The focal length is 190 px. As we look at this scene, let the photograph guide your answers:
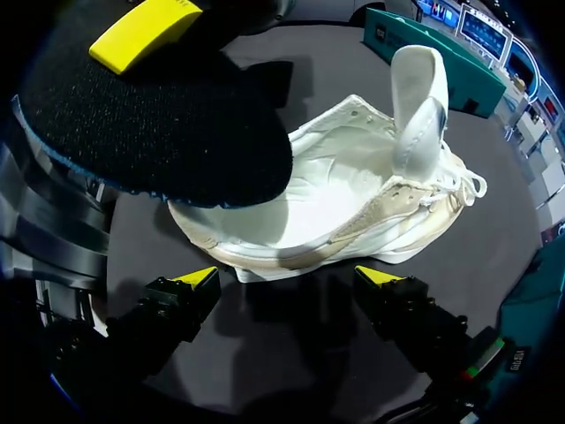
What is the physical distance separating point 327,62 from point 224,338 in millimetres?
521

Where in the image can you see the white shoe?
[353, 199]

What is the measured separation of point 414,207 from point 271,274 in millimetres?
124

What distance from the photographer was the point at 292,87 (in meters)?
0.292

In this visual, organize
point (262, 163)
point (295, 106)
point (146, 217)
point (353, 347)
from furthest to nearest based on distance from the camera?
point (295, 106) → point (146, 217) → point (353, 347) → point (262, 163)

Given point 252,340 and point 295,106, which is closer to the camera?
point 252,340

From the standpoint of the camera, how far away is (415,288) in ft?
0.209

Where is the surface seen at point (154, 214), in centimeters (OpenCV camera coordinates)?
(-18.6, 1.5, 21.5)

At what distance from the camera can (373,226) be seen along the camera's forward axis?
0.090 meters

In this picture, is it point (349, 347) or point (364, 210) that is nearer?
point (364, 210)

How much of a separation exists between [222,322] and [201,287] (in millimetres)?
111

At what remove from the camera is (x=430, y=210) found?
0.384 ft

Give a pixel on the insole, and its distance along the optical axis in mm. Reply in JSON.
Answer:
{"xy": [159, 133], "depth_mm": 42}

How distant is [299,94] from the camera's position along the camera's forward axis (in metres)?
0.280

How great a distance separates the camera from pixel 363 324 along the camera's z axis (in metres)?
0.144

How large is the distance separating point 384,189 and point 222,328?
190mm

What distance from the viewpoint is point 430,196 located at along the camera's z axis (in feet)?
0.296

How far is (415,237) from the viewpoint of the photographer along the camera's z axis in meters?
0.124

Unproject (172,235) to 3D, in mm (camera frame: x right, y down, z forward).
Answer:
(-142, 40, 200)
